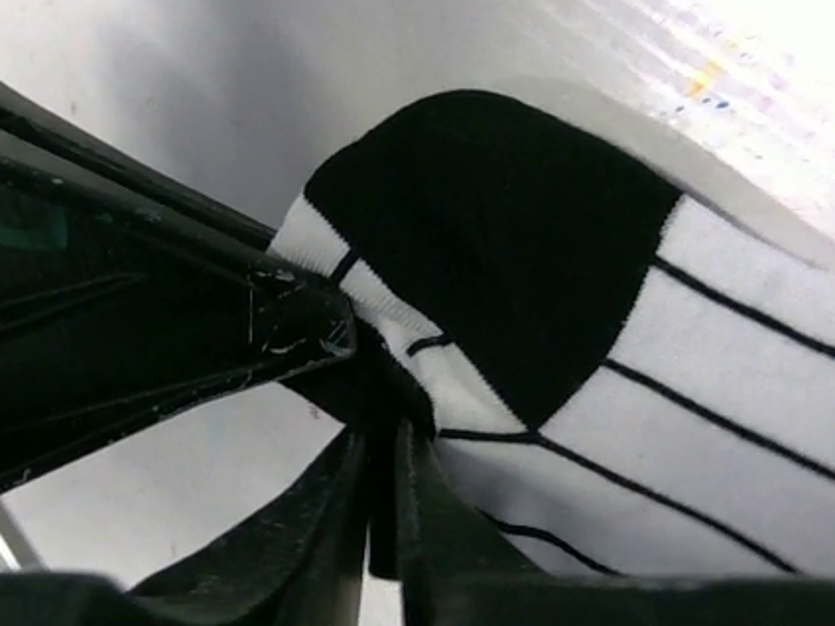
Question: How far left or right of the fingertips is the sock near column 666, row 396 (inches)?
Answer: Right 1.7 inches.

